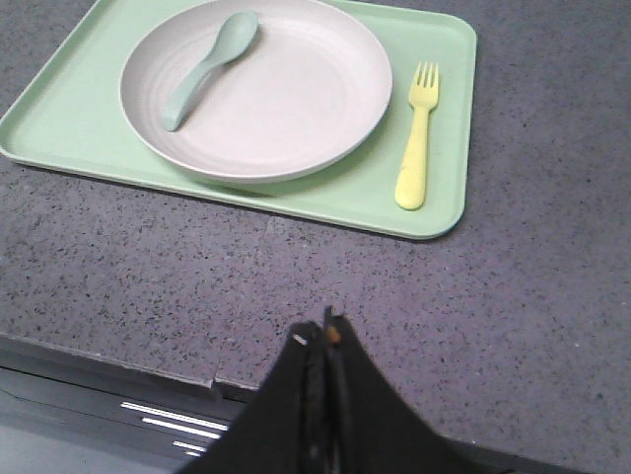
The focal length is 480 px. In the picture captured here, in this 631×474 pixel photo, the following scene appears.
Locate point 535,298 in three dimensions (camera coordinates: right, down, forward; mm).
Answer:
(150, 49, 328)

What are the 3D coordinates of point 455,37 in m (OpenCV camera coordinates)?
(0.137, -0.181, 0.472)

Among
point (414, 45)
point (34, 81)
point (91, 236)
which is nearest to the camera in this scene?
point (91, 236)

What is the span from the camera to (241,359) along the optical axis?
306 mm

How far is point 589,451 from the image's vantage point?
0.278 metres

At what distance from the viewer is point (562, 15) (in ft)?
1.621

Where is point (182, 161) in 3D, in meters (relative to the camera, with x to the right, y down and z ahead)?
(-0.099, -0.049, 0.373)

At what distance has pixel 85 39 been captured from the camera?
1.520 ft

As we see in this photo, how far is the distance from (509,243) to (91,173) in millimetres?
314

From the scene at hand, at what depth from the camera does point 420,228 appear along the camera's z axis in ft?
1.158

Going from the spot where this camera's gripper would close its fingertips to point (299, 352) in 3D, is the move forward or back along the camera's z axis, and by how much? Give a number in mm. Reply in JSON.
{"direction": "back", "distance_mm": 21}

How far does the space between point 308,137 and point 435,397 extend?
8.59 inches

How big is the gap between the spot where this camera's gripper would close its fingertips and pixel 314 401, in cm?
3.4

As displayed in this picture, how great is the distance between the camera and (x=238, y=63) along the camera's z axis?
445mm

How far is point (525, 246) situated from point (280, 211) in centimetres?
17.8

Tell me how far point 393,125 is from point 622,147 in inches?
7.33

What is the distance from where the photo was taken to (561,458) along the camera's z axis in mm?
276

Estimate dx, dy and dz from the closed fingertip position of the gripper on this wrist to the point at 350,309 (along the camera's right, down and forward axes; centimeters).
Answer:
(2.2, 2.4, 20.7)

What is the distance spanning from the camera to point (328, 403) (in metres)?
0.094

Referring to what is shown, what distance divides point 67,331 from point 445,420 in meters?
0.242

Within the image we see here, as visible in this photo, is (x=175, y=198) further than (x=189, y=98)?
No

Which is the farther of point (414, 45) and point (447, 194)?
point (414, 45)

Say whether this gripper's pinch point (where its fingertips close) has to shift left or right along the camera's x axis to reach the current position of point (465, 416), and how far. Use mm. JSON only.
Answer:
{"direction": "right", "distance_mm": 88}

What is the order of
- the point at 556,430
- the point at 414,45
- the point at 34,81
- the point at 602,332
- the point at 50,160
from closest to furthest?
1. the point at 556,430
2. the point at 602,332
3. the point at 50,160
4. the point at 34,81
5. the point at 414,45

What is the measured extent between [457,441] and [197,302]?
0.182 m

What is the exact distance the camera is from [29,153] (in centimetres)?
39.0

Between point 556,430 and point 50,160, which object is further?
point 50,160
